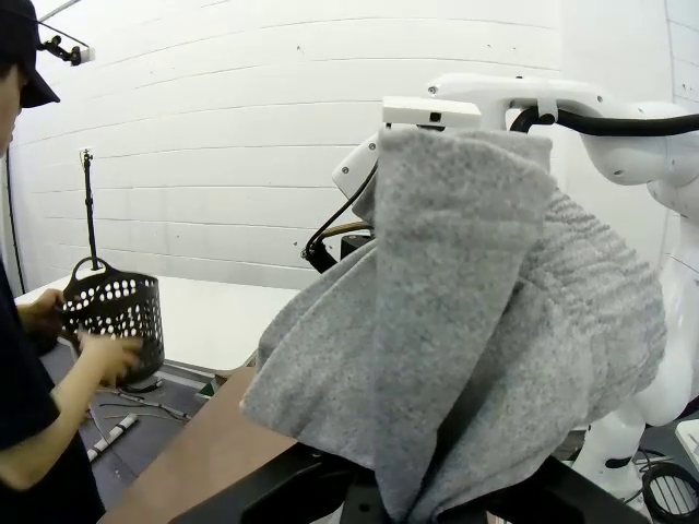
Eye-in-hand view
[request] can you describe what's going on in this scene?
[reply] a piece of grey fabric hangs in front of the camera, with a white robot arm behind it. on the left, someone in a dark cap and dark shirt is holding a dark basket with holes in it. there's a white tabletop and a white wall in the background.
[request] I'm trying to tell which is farther from the camera, the spot at pixel (134, 64) or the spot at pixel (402, 373).
[reply] the spot at pixel (134, 64)
[request] What's the 3D distance the grey fabric seen at (470, 328) to the spot at pixel (402, 373) (centimeters)?
[reply] roughly 1.7 cm
[request] How far is the grey fabric seen at (470, 328) from where the picture was taken (centimeters)?
[reply] roughly 7.6 cm
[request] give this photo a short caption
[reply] grey cloth held up in a robot workspace
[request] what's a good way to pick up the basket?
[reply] lift it by its handles
